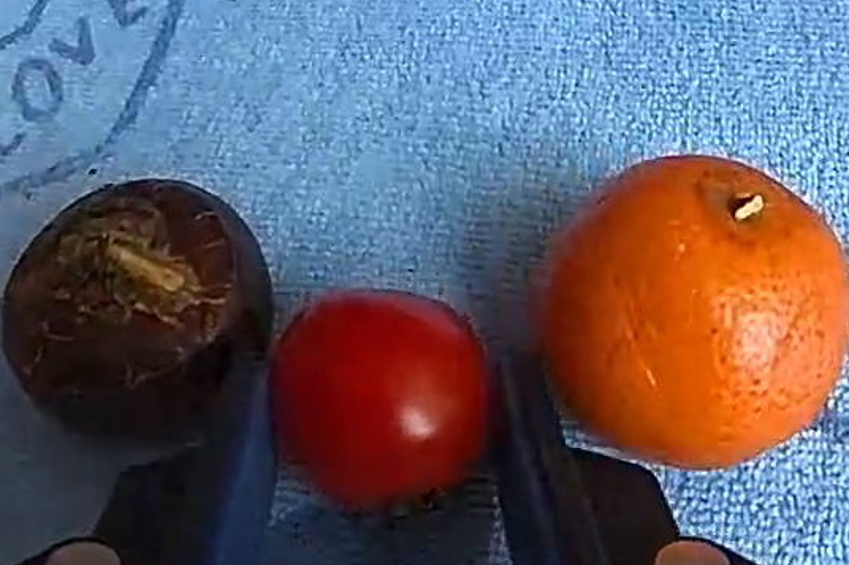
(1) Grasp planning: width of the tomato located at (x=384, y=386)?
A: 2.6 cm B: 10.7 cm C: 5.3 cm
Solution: A: 2.6 cm
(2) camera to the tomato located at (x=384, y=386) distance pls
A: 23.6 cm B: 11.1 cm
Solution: B: 11.1 cm
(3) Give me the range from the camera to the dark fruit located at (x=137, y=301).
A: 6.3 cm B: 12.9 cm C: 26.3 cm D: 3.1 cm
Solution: B: 12.9 cm
